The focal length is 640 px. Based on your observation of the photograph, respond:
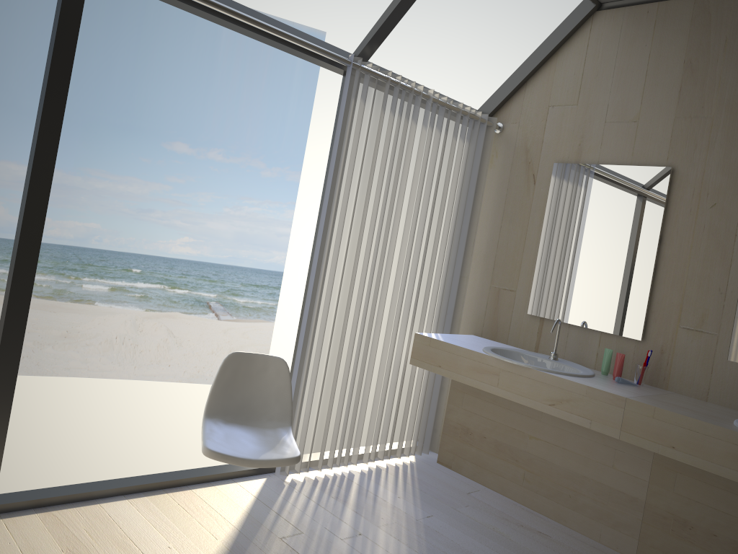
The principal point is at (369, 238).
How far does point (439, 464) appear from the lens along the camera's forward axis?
378cm

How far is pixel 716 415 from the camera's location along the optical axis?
2.60 m

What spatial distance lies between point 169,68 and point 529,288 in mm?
10771

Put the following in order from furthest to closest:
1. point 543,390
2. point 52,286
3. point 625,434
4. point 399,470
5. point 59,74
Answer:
1. point 52,286
2. point 399,470
3. point 543,390
4. point 625,434
5. point 59,74

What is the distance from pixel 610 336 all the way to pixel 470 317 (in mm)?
893

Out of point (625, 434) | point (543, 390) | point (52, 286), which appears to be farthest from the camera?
point (52, 286)

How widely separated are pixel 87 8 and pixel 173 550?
38.5 feet

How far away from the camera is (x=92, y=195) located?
12078mm

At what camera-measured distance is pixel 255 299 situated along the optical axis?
13.6m

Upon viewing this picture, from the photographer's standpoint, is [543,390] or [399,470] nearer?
[543,390]

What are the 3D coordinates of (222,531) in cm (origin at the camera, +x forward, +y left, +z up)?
(252, 58, -115)

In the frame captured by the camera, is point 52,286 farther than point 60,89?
Yes

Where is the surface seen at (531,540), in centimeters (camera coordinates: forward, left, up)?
(294, -75, -139)

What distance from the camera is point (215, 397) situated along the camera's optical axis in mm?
2618

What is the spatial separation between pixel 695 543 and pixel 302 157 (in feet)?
38.9

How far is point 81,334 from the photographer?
1220cm

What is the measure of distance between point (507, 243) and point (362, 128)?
119 centimetres

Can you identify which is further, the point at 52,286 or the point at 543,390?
the point at 52,286

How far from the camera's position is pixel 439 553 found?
8.71ft

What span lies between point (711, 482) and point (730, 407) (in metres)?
0.34

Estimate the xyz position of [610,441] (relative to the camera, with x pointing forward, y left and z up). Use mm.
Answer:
(3072, -1164, -977)

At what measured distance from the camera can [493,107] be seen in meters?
3.95

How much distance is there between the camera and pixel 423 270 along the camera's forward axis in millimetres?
3614
